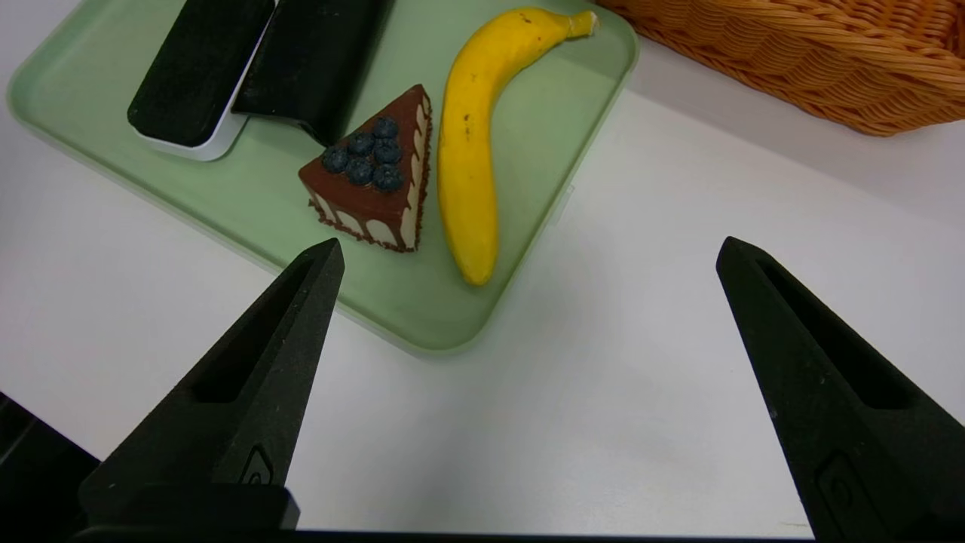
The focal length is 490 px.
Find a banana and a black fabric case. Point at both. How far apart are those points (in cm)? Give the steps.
Banana: at (467, 151), depth ≈ 28.2 cm
Black fabric case: at (317, 52), depth ≈ 30.6 cm
Offset across the image ≈ 11.8 cm
Depth offset = 30.6 - 28.2 = 2.4 cm
Straight-line distance = √(offset across the image² + depth offset²) = √(11.8² + 2.4²) = 12.0 cm
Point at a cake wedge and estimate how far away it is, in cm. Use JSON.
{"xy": [374, 182], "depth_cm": 26.8}
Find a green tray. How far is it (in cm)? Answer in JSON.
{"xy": [264, 210], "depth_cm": 31.7}
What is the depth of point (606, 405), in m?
0.278
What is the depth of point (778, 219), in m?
0.307
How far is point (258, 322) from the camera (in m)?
0.089
